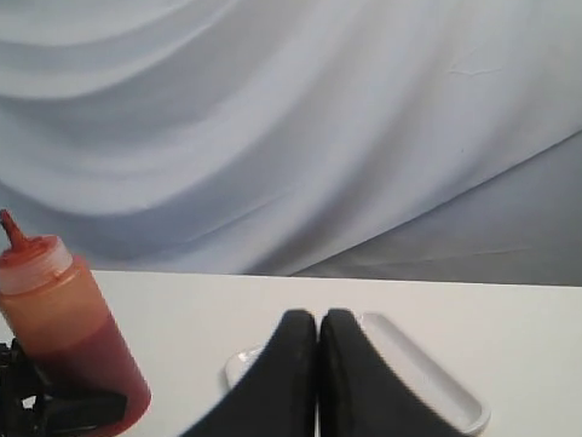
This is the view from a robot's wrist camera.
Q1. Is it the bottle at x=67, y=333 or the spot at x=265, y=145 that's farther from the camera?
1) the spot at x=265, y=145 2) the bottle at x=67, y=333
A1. 1

